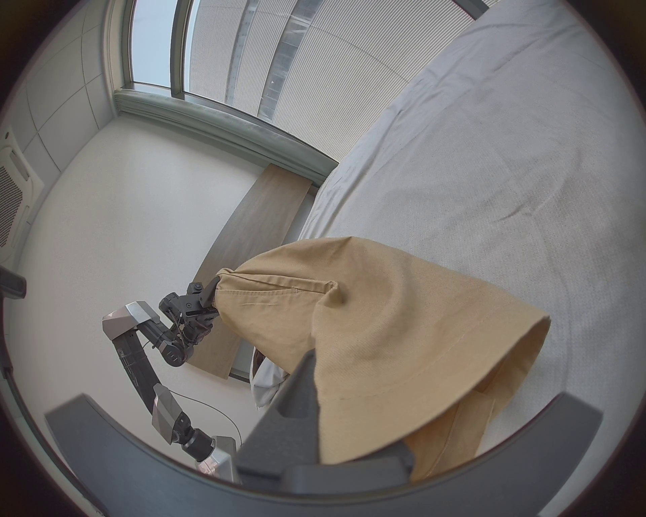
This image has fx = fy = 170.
- Seen from the camera, which is farther off, the spot at <379, 204> or the spot at <230, 263>?
- the spot at <230, 263>
- The spot at <181, 349> — depth? (in inches) A rough figure will do.
- 12 inches
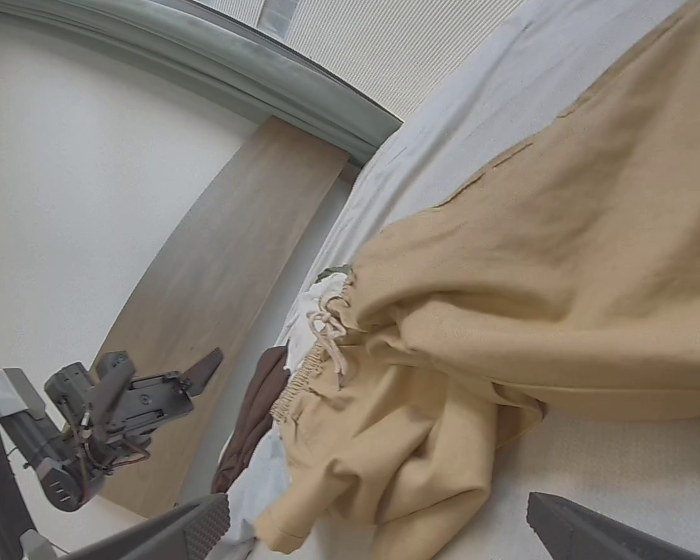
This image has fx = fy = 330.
- Seen from the camera, which is farther off, the spot at <150, 82> or the spot at <624, 384>?
- the spot at <150, 82>
- The spot at <499, 384> — depth? (in inches) A rough figure will do.
- 5 inches
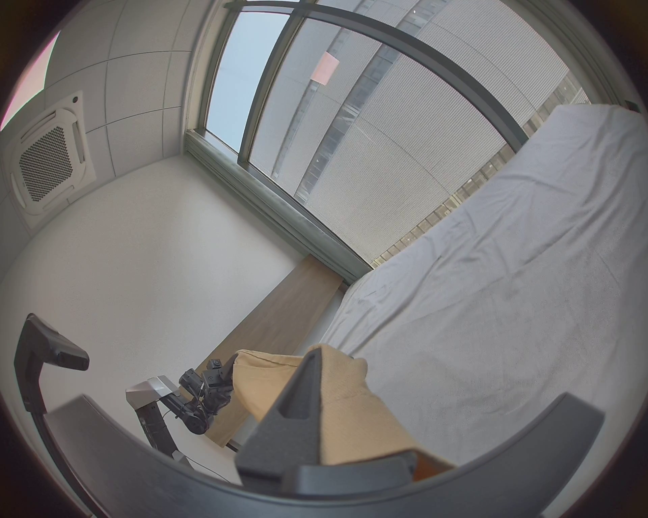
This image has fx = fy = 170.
- Seen from the camera, which is farther off, the spot at <313, 279> or the spot at <256, 337>?
- the spot at <313, 279>
- The spot at <255, 305> — depth? (in inches) A rough figure will do.
- 46 inches
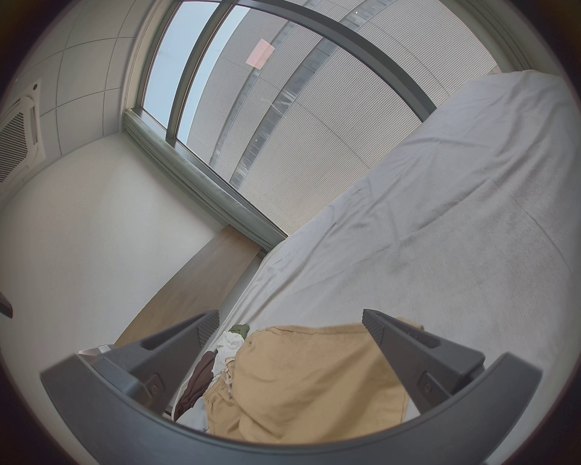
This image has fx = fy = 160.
- Seen from the camera, which is farther off, the spot at <219, 162> or the spot at <265, 332>?
- the spot at <219, 162>
- The spot at <403, 123> — depth? (in inches) A rough figure will do.
- 27 inches
